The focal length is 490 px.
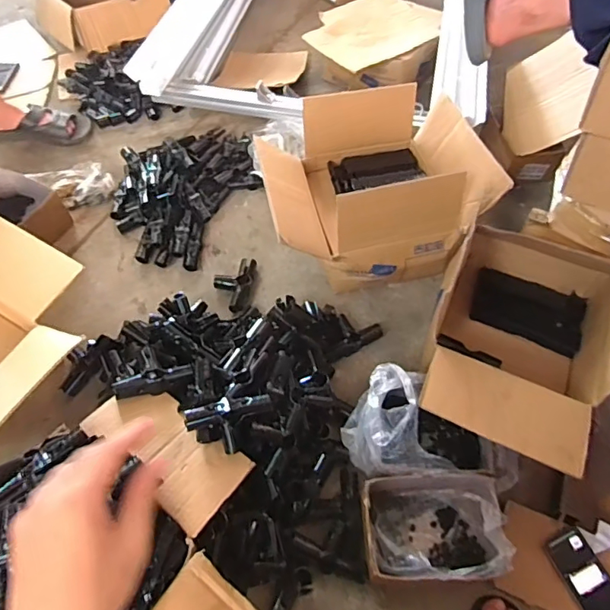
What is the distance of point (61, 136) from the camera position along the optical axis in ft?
4.547

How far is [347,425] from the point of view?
0.907 metres

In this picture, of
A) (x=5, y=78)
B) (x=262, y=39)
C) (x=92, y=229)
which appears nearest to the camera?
(x=92, y=229)

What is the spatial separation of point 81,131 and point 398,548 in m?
1.331

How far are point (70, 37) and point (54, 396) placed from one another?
4.171 ft

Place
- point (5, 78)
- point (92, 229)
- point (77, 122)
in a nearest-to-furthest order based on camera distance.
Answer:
point (92, 229) < point (77, 122) < point (5, 78)

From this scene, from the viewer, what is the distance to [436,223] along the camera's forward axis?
1023 millimetres

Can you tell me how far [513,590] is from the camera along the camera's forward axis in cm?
78.1

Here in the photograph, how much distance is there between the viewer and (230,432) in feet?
2.489

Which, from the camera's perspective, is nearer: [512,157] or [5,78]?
[512,157]

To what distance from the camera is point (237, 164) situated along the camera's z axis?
1291 mm

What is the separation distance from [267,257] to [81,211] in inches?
19.19

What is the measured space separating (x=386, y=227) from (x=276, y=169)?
262mm

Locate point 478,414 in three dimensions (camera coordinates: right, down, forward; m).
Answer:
(0.280, 0.178, 0.799)

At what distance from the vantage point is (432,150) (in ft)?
3.749

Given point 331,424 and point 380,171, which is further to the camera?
point 380,171

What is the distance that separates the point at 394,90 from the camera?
44.48 inches

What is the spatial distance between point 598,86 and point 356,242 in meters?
0.472

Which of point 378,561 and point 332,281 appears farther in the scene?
point 332,281

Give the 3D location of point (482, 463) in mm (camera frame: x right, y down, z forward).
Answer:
(310, 277, 865)

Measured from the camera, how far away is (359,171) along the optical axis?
1191mm

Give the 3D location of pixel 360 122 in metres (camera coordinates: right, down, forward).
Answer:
(0.129, -0.427, 1.156)

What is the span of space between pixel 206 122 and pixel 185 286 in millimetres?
614
